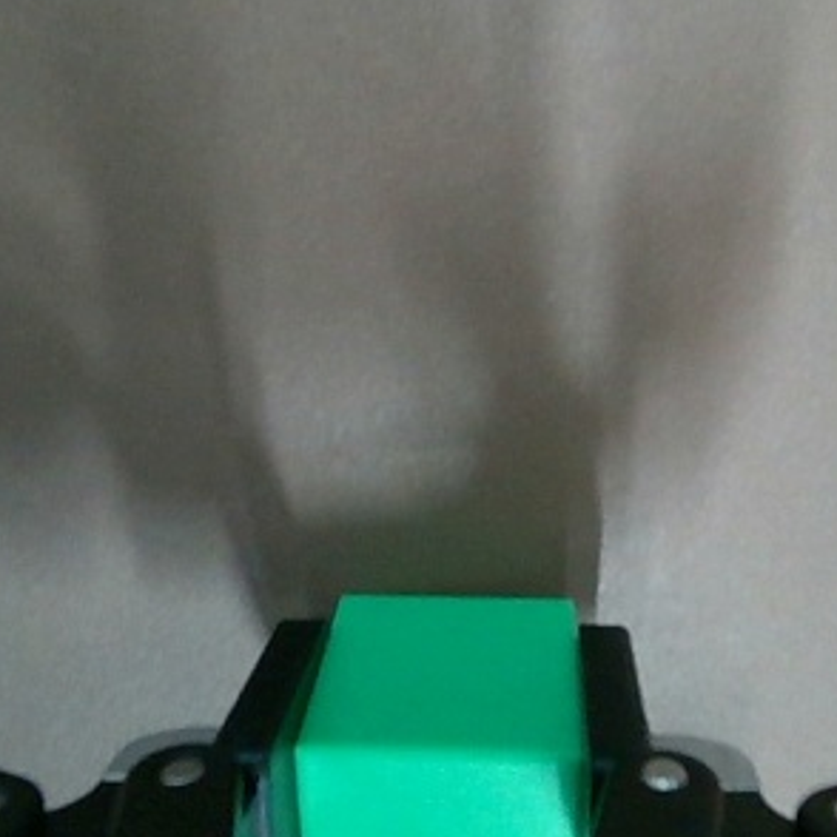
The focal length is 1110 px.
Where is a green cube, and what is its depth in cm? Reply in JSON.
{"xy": [442, 781], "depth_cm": 12.1}
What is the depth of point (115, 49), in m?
0.136
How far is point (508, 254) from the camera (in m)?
0.148
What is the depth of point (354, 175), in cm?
14.3
